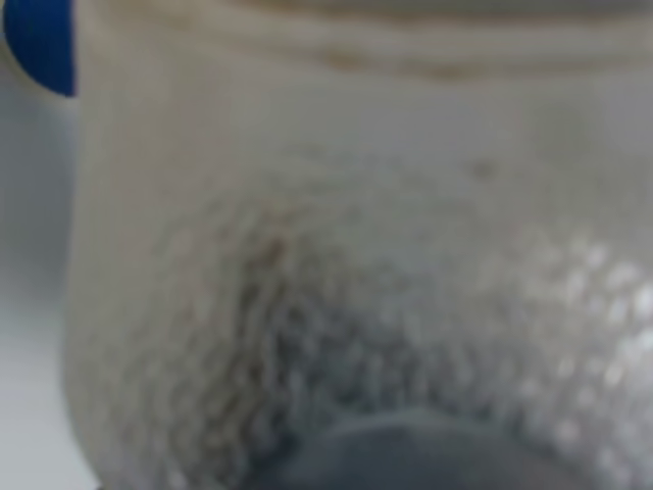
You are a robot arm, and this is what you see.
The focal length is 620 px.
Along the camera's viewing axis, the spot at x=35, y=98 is 279 mm out.
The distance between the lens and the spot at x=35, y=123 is 278 mm.
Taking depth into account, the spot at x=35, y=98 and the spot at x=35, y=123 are 11 mm apart.
